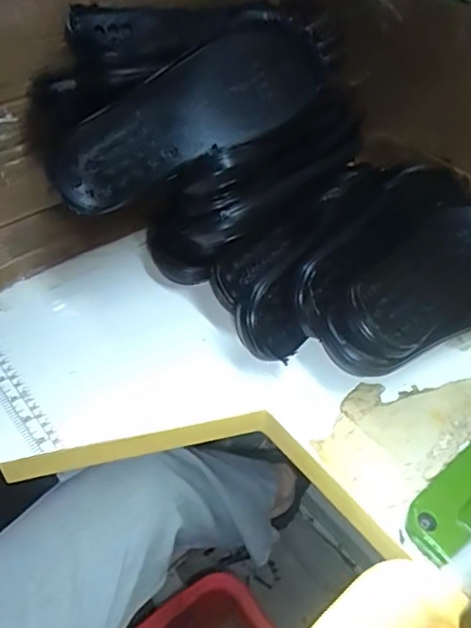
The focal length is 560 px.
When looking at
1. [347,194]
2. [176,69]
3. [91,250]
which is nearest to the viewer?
[176,69]

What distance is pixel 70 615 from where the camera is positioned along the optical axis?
19.03 inches

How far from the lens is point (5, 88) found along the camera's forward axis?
0.603m

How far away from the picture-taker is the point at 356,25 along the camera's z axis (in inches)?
24.00

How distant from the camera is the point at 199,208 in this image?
0.535 meters

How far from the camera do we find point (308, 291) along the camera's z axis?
0.492 m

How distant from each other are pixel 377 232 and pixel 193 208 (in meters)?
0.181

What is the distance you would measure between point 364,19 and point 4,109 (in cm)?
41.5

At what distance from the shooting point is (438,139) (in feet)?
2.149

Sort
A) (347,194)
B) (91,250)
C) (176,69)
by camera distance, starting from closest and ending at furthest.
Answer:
(176,69) < (347,194) < (91,250)

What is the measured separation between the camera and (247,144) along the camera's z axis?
528 millimetres

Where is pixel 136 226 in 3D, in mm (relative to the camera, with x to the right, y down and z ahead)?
(-114, -102, 644)

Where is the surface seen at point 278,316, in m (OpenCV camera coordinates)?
(0.041, 0.002, 0.530)

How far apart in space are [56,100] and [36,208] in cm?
12.7

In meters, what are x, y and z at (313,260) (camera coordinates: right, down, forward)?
(0.072, -0.049, 0.514)

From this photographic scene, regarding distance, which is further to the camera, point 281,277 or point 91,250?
point 91,250

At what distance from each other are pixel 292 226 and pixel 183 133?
0.482 ft

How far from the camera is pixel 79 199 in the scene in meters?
0.531

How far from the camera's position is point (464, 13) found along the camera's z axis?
56.1 centimetres

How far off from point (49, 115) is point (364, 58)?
0.365m

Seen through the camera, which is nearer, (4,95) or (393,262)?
(393,262)

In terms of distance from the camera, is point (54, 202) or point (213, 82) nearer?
point (213, 82)

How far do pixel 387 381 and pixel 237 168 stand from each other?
240mm
